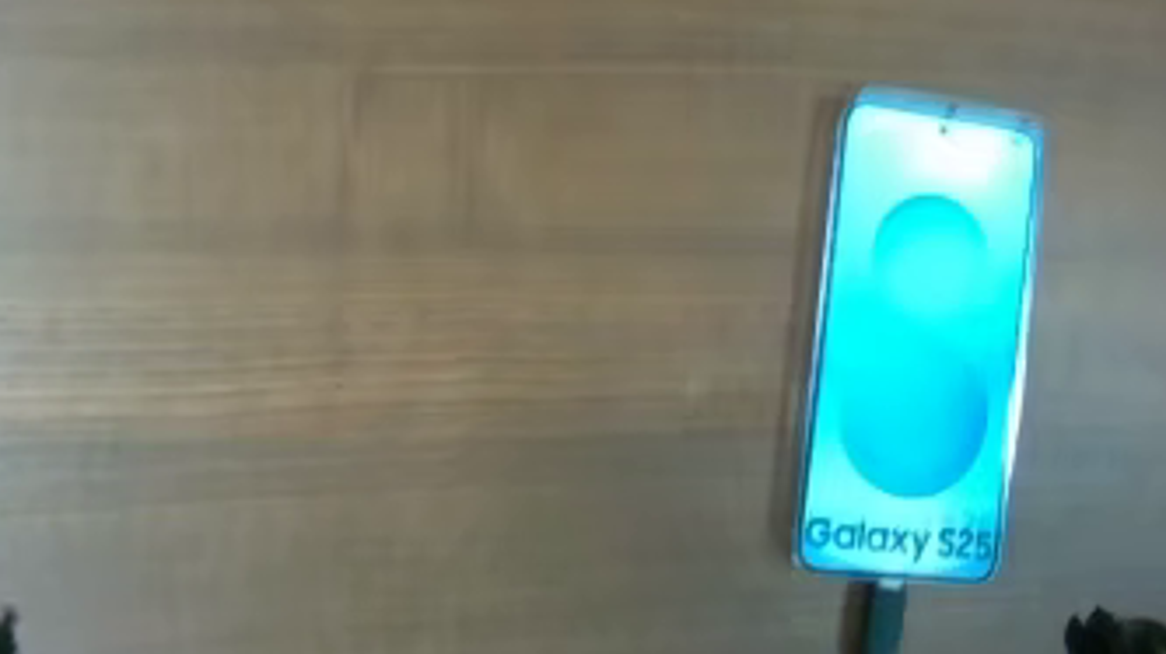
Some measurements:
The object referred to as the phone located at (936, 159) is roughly 151 millimeters long.
